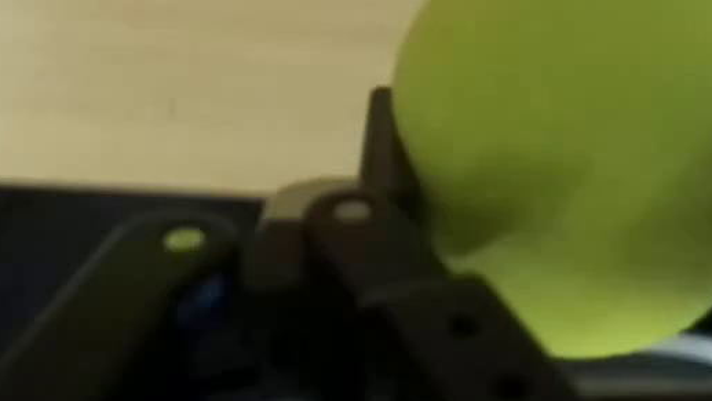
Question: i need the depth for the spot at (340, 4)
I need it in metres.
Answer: Roughly 0.319 m.

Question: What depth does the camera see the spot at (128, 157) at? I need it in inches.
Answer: Roughly 14.0 in.

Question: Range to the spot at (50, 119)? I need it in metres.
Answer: Roughly 0.340 m.

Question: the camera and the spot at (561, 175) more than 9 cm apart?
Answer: Yep.

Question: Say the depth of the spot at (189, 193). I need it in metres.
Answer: Roughly 0.370 m.

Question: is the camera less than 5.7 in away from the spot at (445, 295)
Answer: Yep.

